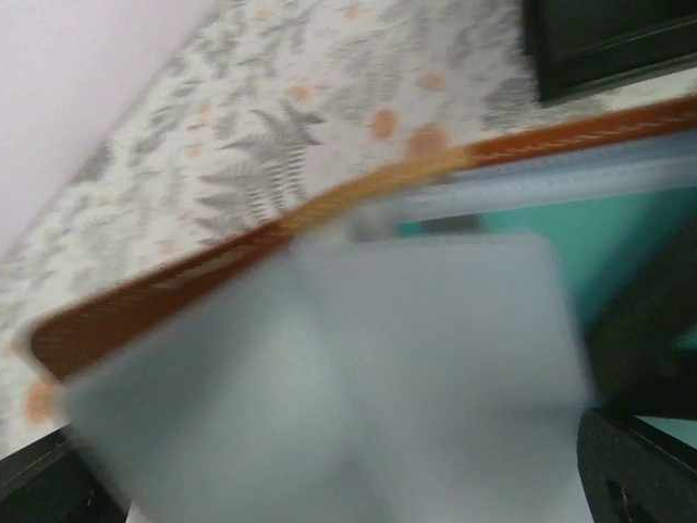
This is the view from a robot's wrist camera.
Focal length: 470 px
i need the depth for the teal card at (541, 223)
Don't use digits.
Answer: Eight centimetres
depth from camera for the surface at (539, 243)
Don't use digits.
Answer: Eight centimetres
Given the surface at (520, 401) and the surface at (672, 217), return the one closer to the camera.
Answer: The surface at (672, 217)
